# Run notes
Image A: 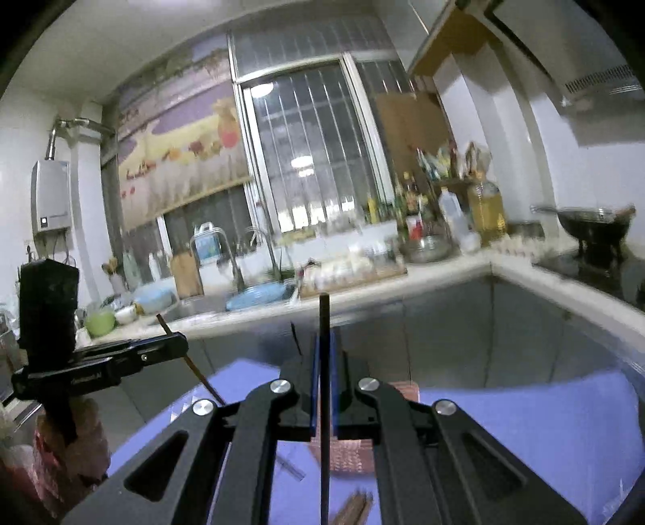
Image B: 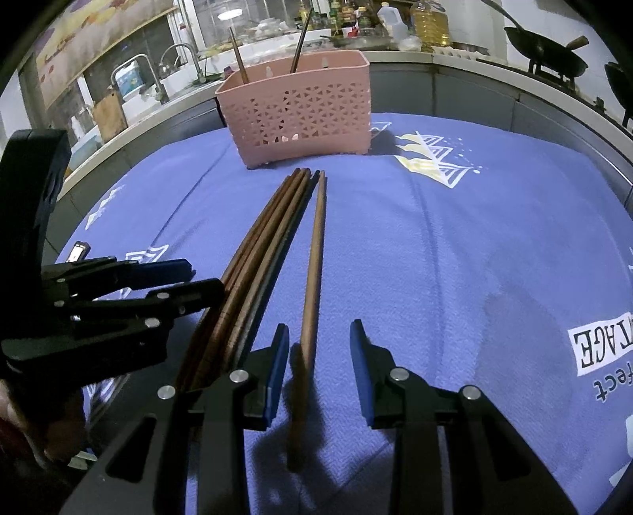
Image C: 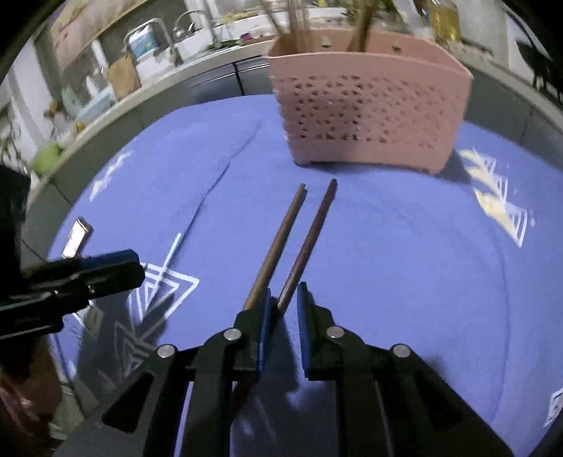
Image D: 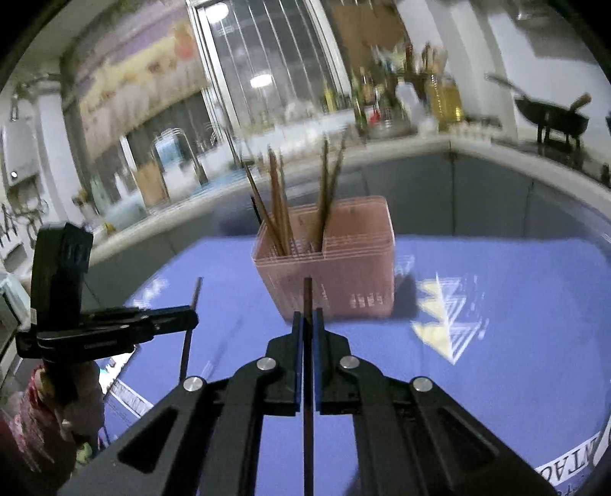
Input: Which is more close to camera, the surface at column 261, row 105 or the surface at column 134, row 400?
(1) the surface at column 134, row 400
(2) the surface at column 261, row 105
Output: 1
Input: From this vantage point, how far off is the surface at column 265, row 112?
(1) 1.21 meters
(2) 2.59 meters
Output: 1
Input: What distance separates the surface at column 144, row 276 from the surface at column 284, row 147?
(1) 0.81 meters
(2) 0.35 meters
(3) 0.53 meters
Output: 1
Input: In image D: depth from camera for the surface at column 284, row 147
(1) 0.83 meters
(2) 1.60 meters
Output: 1
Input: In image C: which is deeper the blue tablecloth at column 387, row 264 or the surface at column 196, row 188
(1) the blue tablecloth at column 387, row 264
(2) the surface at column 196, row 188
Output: 2
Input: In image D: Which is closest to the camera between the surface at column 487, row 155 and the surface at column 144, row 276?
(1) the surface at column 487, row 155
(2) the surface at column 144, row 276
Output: 1
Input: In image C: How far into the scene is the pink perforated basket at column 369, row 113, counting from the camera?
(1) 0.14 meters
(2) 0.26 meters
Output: 1
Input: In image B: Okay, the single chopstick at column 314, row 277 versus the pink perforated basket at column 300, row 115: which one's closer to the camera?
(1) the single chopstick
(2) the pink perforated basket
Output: 1
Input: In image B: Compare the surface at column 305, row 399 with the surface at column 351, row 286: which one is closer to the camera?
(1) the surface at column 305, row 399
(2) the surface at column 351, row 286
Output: 1
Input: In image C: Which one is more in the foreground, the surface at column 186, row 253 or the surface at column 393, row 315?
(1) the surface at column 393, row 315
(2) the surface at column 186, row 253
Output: 1
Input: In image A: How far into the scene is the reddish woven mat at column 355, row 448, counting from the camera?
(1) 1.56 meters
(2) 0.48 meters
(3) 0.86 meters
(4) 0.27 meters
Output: 4
